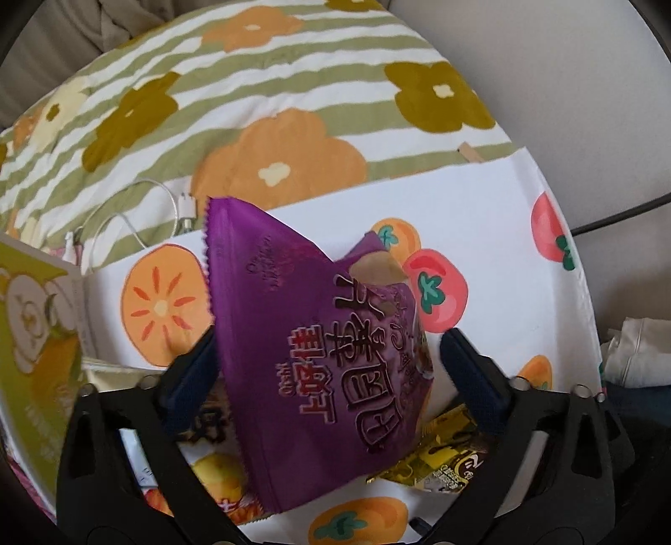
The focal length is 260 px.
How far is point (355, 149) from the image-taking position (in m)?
0.417

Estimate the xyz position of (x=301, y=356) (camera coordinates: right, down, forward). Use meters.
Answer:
(-0.011, 0.033, 0.081)

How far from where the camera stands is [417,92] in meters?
0.466

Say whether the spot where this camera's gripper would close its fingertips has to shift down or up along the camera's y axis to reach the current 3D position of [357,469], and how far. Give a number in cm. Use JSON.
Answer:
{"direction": "down", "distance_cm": 4.5}

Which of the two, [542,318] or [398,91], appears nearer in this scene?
[542,318]

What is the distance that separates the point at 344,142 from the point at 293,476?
17.63 inches

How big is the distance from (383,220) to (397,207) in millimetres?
17

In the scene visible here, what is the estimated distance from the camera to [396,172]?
0.415 m

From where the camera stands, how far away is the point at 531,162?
20.4cm

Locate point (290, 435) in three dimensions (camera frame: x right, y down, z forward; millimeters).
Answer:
(-15, 60, 71)

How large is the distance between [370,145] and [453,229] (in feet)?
0.949

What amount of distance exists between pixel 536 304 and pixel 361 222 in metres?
0.186

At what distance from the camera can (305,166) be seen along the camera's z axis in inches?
15.67

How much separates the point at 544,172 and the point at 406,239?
0.678 m

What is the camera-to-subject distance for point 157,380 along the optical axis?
61mm

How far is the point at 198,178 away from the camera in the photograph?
0.366 metres

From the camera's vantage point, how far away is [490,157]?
1.441 ft

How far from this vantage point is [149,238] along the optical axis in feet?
1.058

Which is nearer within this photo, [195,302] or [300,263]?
[300,263]

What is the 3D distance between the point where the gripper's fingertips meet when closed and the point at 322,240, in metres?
0.066

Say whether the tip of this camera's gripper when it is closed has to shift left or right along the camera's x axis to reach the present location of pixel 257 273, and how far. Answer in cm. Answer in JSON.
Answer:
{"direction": "left", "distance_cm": 2.7}

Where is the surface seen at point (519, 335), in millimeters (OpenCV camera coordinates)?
(163, 70, 179)

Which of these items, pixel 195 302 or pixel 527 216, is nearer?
pixel 195 302

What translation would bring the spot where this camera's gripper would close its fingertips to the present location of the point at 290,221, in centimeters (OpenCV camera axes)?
(-3.1, -6.0, 4.6)

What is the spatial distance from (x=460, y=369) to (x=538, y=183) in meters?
0.233

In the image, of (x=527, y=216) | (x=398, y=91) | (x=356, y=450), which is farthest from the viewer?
(x=398, y=91)

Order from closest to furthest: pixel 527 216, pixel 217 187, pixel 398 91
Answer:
pixel 527 216 → pixel 217 187 → pixel 398 91
